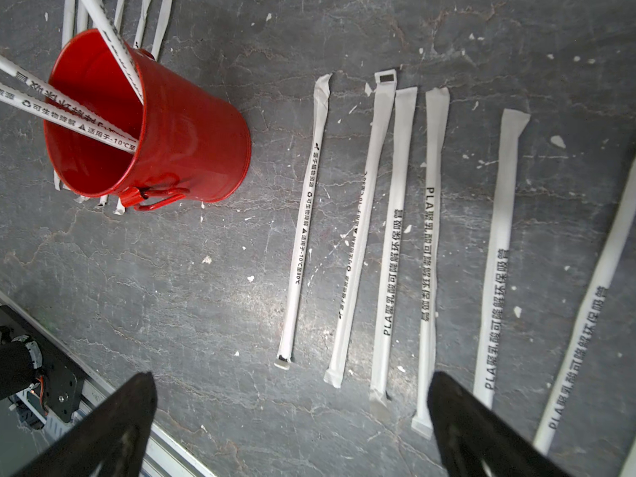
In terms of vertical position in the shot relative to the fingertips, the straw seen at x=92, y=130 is further up.
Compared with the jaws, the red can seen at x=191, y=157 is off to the left.
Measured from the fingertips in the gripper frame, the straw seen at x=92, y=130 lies 5 in left, 2 in up and 5 in forward.
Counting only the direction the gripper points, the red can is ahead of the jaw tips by 5 in.
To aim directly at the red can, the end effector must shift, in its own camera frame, up.
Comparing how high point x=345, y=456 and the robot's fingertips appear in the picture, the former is lower.
